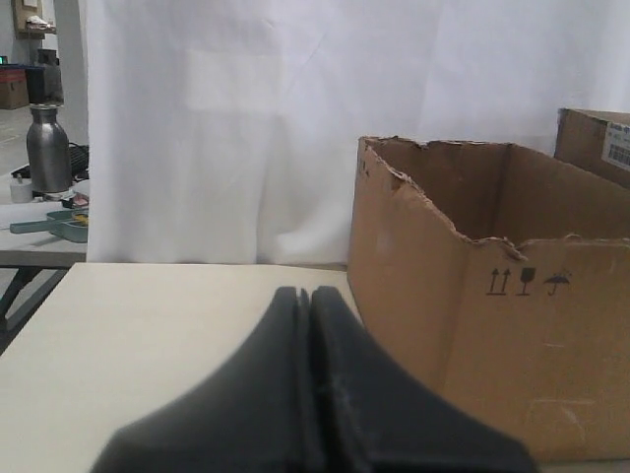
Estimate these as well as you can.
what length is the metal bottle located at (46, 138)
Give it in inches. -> approx. 6.7 inches
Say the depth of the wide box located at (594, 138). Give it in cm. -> approx. 49.7 centimeters
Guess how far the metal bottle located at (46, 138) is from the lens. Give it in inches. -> approx. 37.0 inches
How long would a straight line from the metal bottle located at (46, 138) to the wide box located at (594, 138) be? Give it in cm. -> approx. 91.3 centimeters
